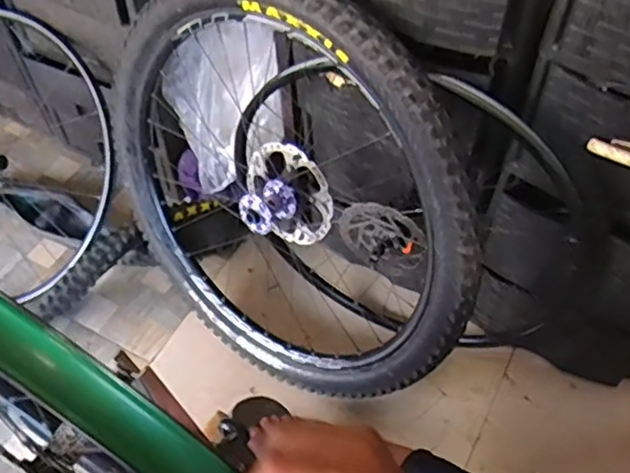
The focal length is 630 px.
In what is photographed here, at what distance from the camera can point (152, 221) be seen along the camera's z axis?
118.9 centimetres

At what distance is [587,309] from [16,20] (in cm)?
119.2

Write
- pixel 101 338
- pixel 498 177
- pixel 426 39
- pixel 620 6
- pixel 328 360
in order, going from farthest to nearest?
pixel 101 338 > pixel 328 360 > pixel 498 177 > pixel 426 39 > pixel 620 6

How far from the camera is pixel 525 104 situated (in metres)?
0.812

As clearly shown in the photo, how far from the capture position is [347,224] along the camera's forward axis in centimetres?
99.6

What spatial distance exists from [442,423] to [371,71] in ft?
2.282

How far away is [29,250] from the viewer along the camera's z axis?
132.4cm

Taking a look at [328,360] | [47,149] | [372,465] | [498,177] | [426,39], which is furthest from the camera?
[47,149]

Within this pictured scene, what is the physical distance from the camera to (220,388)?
3.807ft

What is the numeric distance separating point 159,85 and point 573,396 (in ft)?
3.020

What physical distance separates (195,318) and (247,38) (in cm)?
52.7

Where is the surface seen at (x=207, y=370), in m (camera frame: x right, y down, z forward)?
(-0.199, 0.249, 1.166)

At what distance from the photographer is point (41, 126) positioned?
1.546m

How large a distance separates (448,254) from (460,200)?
0.240ft

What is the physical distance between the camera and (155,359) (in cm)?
116.0

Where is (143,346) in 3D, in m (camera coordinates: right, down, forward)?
(-0.341, 0.219, 1.249)

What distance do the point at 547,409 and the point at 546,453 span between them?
80mm

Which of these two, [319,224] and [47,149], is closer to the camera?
[319,224]

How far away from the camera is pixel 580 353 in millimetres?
1128

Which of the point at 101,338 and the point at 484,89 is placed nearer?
the point at 484,89

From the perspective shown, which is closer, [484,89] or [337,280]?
[484,89]

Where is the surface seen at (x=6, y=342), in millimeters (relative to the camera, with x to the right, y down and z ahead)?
(-166, 57, 340)

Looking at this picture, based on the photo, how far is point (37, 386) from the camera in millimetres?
338
